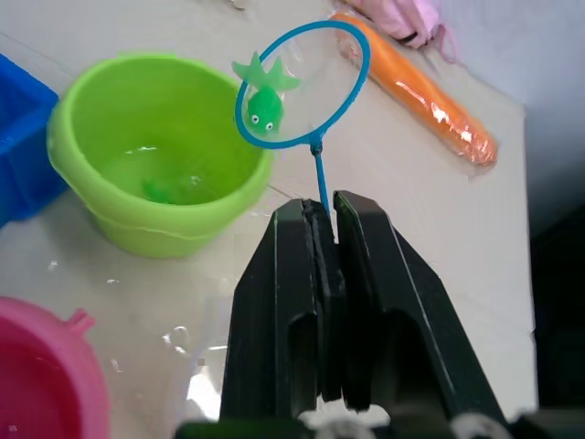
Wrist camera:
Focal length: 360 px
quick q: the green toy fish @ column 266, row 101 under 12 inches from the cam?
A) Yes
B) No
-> A)
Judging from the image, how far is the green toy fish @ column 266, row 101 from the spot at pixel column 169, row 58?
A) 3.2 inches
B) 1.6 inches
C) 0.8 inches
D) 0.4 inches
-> A)
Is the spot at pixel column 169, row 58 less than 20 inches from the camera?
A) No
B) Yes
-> B)
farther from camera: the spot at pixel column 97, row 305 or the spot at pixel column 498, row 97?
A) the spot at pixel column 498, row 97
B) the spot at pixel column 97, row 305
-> A)
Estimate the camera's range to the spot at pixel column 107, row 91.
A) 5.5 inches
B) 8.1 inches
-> B)
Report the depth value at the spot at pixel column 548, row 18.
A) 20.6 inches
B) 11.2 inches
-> A)
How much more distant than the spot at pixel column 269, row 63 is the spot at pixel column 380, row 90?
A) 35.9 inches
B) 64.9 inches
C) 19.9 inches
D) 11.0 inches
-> D)
